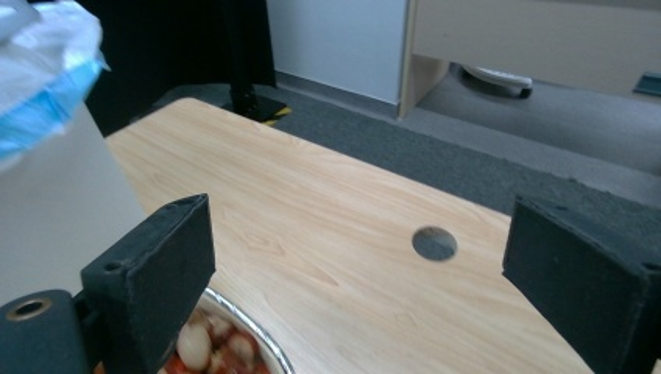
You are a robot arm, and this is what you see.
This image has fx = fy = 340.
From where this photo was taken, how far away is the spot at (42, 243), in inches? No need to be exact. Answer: About 11 in from the camera.
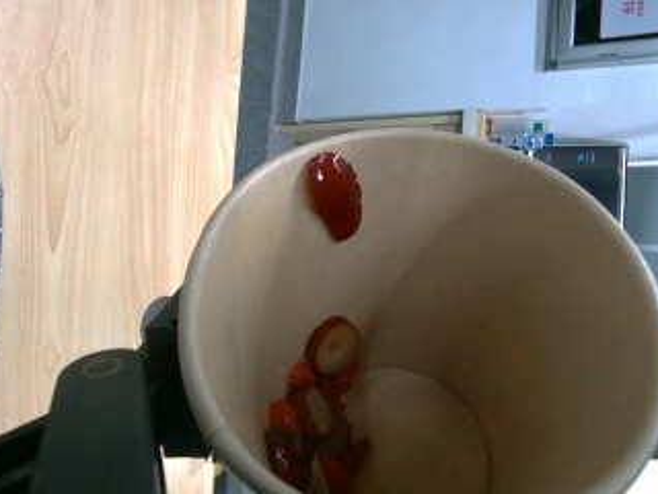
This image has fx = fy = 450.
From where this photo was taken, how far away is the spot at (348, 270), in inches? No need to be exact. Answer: About 5 in from the camera.
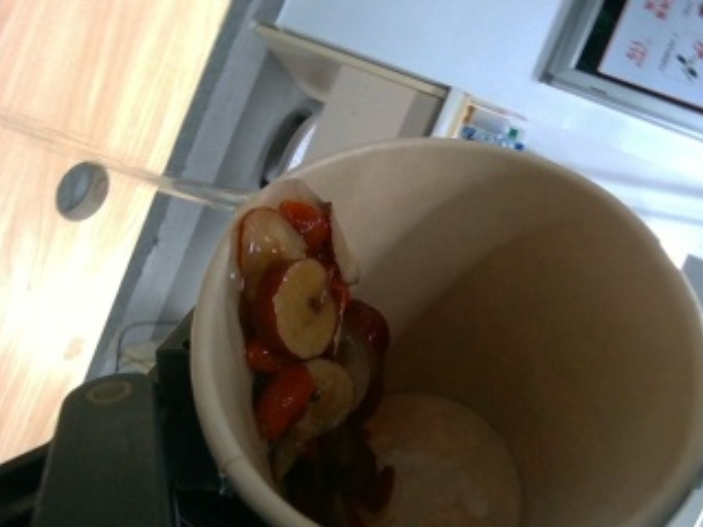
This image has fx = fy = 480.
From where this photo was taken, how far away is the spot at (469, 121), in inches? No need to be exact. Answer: About 59 in from the camera.
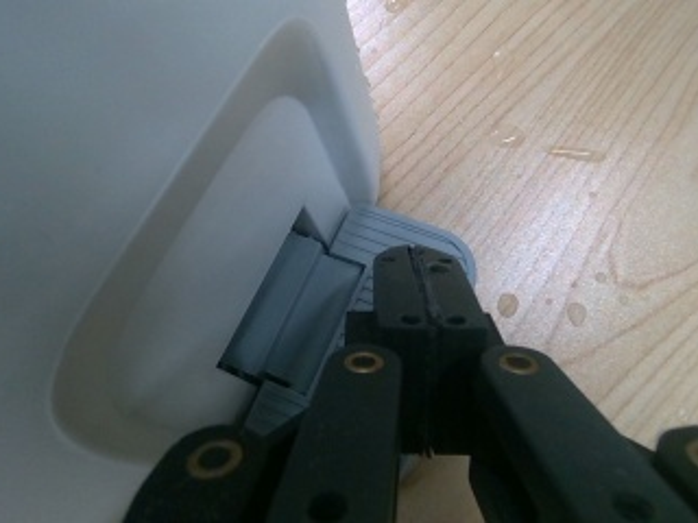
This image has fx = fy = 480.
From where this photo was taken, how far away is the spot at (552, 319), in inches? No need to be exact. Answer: About 5 in from the camera.
